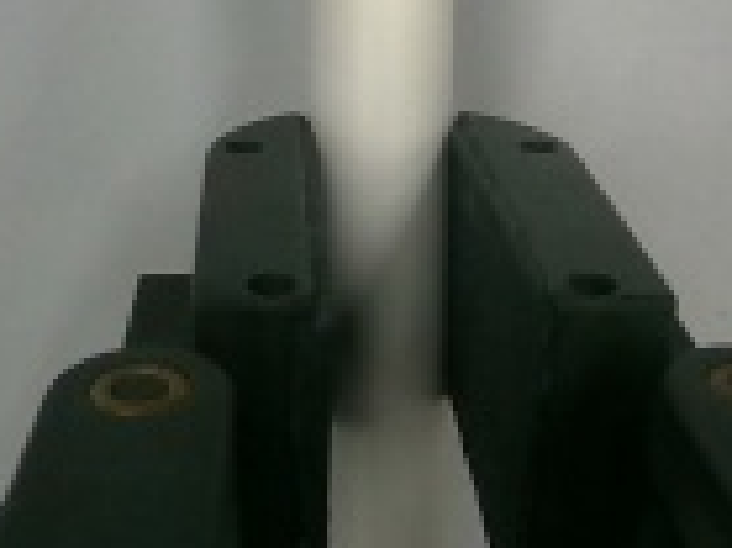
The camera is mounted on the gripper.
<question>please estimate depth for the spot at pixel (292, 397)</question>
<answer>Maybe 7.9 centimeters.</answer>
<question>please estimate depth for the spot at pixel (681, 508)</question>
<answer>Maybe 7.3 centimeters.</answer>
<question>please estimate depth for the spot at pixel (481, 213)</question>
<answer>Maybe 9.4 centimeters.</answer>
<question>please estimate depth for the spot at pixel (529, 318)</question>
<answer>Maybe 8.2 centimeters.</answer>
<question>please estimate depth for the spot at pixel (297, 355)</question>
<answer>Maybe 7.8 centimeters.</answer>
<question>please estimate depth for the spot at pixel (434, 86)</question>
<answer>Maybe 10.0 centimeters.</answer>
